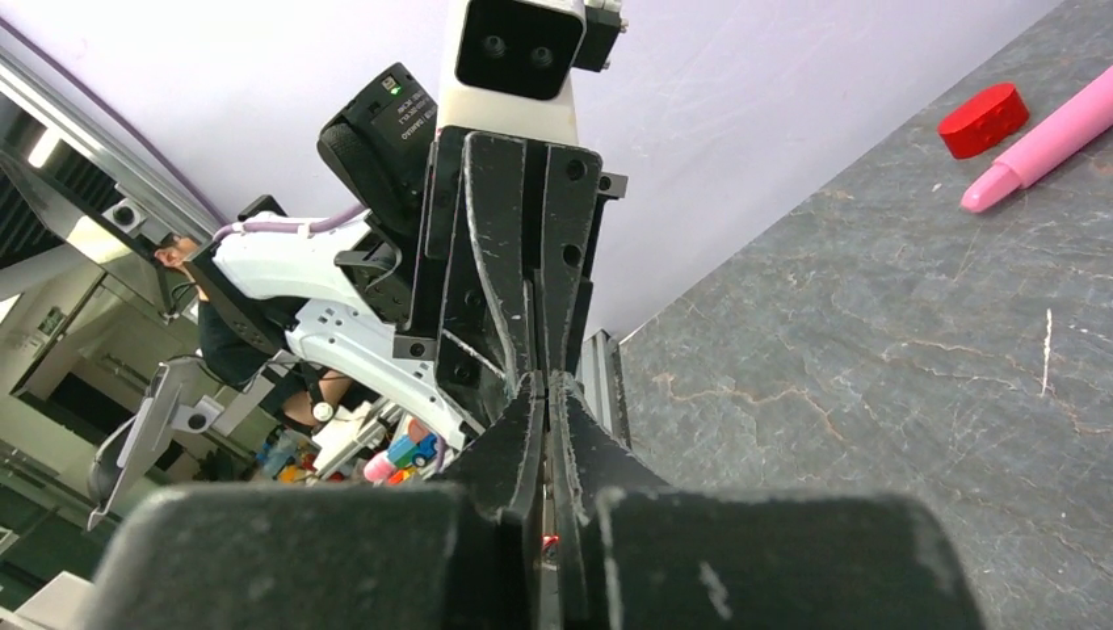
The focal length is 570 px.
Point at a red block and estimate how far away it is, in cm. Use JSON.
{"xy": [991, 114], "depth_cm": 48.7}
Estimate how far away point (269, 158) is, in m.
0.736
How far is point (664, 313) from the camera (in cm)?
73.8
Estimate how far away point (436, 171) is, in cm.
21.2
